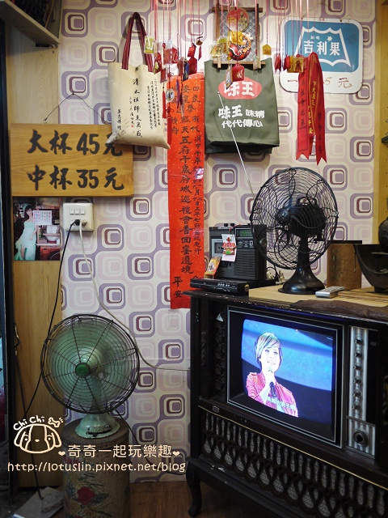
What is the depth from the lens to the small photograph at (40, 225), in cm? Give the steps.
Edge pixels: (35, 198), (35, 260)
Physical size parallel to the image plane: about 27.3 cm
Apparent size = 260 - 198 = 62 px
Focal length: about 420 px
Depth = focal length * physical size / apparent size = 420 * 27.3 / 62 = 184.9 cm
